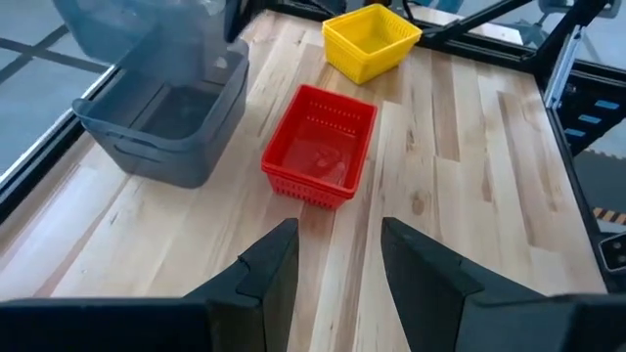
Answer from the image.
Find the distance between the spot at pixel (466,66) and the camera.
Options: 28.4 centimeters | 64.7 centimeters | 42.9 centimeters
64.7 centimeters
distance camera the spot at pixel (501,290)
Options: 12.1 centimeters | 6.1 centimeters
6.1 centimeters
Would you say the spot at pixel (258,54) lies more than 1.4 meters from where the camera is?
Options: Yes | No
No
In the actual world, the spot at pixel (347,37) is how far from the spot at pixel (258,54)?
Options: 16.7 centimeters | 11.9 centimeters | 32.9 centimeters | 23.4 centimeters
16.7 centimeters
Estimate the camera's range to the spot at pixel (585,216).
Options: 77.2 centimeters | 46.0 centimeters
46.0 centimeters
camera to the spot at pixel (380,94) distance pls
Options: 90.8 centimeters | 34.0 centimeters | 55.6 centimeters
55.6 centimeters
